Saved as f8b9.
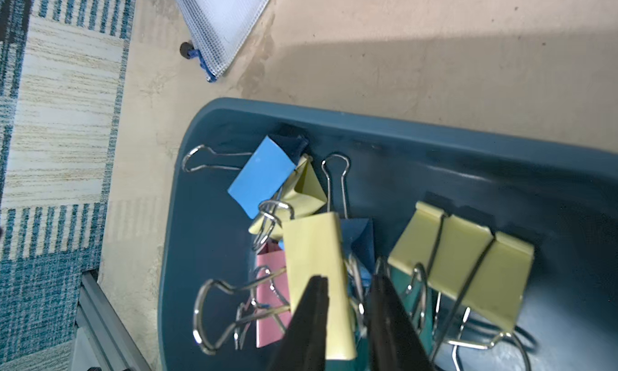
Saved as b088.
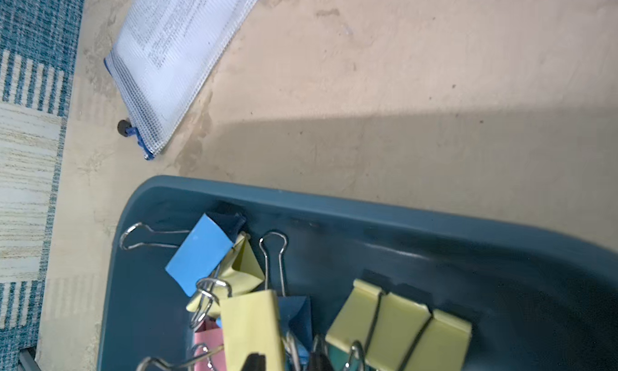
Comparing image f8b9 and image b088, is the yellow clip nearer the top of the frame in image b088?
no
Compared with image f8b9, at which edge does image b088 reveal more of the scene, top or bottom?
top
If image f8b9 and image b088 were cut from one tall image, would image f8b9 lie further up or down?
down
